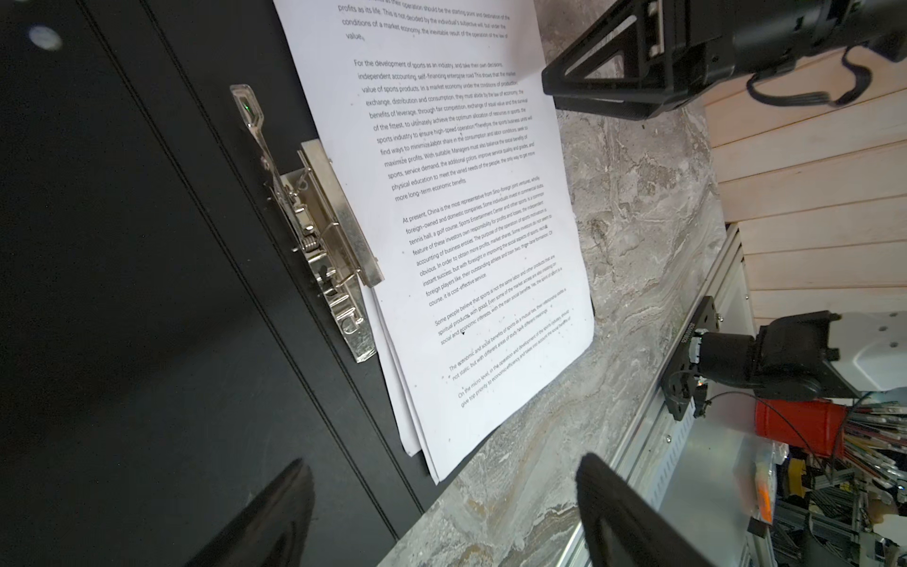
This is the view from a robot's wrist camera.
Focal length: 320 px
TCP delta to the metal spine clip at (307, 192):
7 cm to the left, 6 cm up, 10 cm forward.
